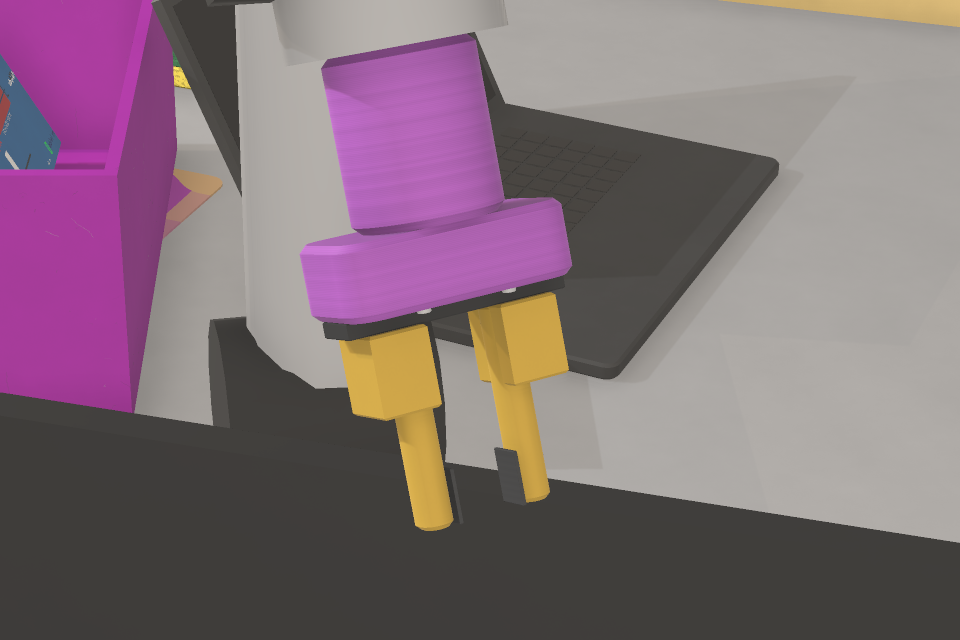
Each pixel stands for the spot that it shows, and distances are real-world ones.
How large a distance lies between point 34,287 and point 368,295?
62.8 cm

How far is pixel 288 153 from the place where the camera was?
111.8cm

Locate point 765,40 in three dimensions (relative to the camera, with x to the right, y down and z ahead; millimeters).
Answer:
(249, -243, 1979)

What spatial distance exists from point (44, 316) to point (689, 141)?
1.955ft

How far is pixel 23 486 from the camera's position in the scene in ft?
3.657

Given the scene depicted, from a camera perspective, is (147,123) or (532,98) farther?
(532,98)

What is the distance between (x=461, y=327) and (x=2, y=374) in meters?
0.303

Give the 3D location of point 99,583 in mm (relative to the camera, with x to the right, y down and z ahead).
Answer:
(-190, 131, 1132)

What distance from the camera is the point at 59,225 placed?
134.1cm

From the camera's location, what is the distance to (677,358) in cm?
149.7

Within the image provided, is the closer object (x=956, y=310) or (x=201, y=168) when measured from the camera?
(x=956, y=310)

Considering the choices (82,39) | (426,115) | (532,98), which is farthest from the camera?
(532,98)

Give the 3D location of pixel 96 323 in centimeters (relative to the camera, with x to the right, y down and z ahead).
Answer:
(-23.2, 0.2, 137.4)

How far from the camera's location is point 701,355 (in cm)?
150.1

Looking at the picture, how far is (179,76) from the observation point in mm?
1857

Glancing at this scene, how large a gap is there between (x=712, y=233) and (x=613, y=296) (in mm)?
123

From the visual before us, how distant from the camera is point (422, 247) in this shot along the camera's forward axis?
78.2 centimetres

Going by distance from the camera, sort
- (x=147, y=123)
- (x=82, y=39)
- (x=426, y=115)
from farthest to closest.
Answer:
(x=82, y=39) → (x=147, y=123) → (x=426, y=115)

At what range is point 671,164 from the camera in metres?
1.728

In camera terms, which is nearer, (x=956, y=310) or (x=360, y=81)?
(x=360, y=81)

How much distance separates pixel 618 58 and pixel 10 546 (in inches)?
36.93

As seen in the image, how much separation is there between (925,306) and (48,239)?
1.986ft

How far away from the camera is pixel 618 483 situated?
1.365 m
